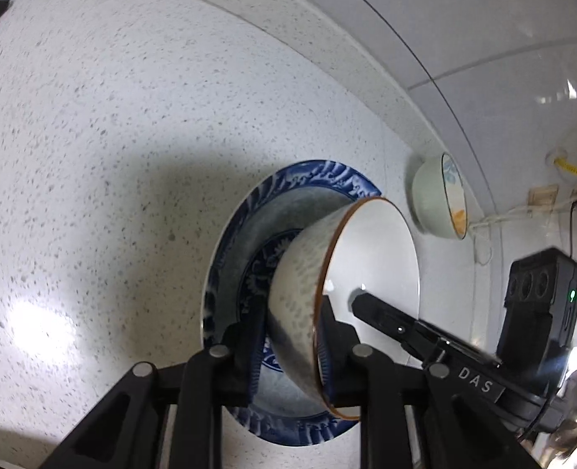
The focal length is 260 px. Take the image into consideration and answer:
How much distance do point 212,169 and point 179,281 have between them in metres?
0.068

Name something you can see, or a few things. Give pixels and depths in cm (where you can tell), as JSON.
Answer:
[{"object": "blue plate", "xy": [233, 254]}, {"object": "speckled desk", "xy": [87, 142], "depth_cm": 9.8}, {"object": "counter", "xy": [99, 187], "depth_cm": 10.4}]

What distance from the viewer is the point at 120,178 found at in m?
0.111

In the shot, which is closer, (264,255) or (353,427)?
(264,255)

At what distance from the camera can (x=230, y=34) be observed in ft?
0.518

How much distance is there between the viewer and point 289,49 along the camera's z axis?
0.651ft

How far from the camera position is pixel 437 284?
356 millimetres

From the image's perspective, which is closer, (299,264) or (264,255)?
(299,264)

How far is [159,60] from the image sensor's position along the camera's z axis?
12.3 centimetres

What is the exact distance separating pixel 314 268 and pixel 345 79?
23.2 cm

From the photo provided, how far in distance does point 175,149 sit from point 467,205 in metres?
0.598

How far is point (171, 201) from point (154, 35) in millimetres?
124

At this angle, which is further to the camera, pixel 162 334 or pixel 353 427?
pixel 353 427

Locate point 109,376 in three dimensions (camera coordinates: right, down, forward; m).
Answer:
(-0.095, 0.074, 0.094)

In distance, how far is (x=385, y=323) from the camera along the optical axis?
0.162 meters

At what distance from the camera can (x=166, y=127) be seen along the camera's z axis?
0.421 feet

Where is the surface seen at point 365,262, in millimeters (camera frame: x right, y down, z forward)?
(55, 20, 176)

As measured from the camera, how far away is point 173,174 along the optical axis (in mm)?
131
